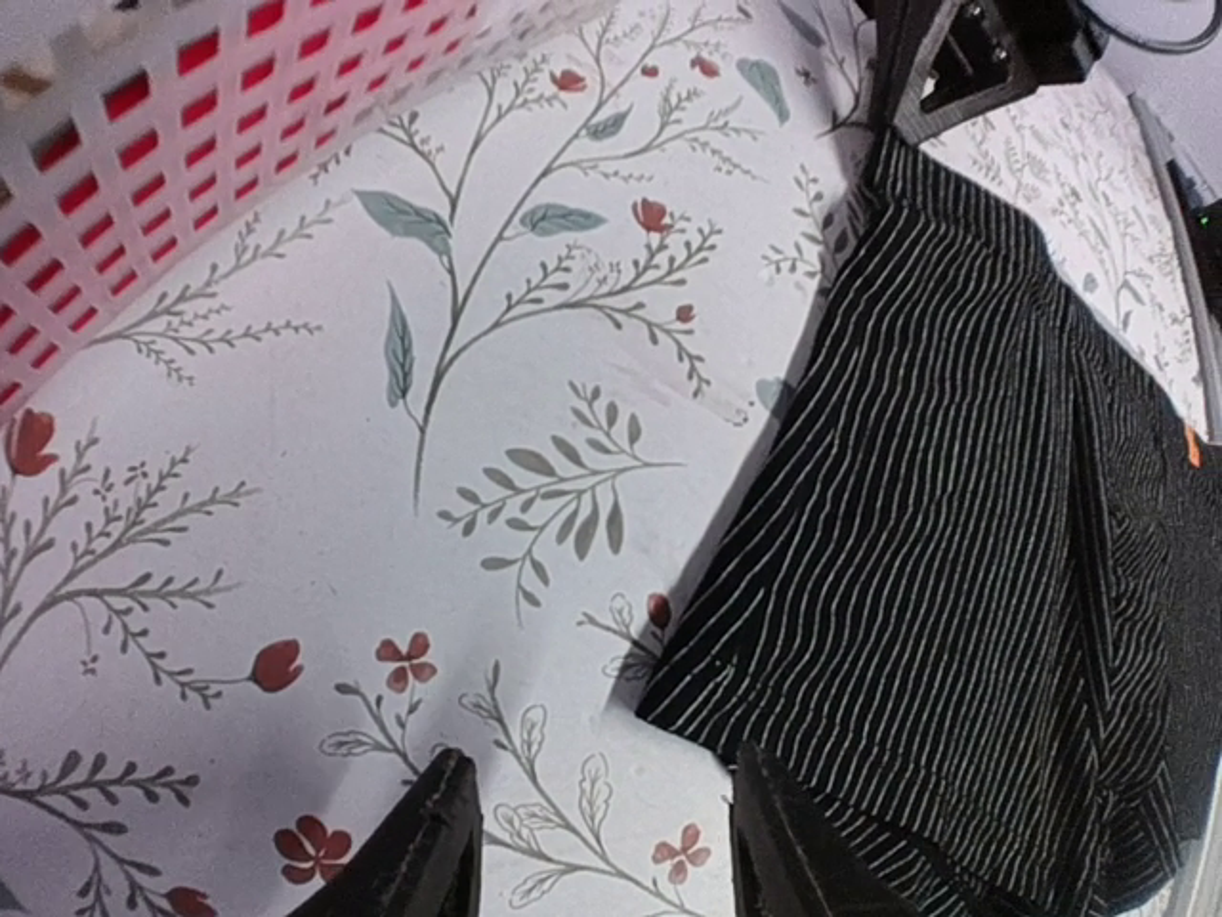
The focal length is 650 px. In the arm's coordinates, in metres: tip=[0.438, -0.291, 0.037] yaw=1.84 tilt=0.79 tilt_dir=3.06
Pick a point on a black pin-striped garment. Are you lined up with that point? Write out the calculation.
Black pin-striped garment: at (948, 574)
Where the gripper would land if it went straight down: (553, 744)
Error right in the picture ≈ 0.116 m
Error up in the picture ≈ 0.036 m
Picture right, in the arm's axes = (cos(yaw), sin(yaw)) = (cos(1.84), sin(1.84)) = (-0.266, 0.964)
Picture up, in the arm's axes = (-sin(yaw), cos(yaw)) = (-0.964, -0.266)
Move = error right × picture right + error up × picture up = 0.116 × (-0.266, 0.964) + 0.036 × (-0.964, -0.266) = (-0.066, 0.102) m
New position = tip + move = (0.438, -0.291) + (-0.066, 0.102) = (0.372, -0.189) m
Length of the move = √((-0.066)² + 0.102²) = 0.121 m
Lined up (within 0.02 m)? 0.121 ≥ 0.02, so no
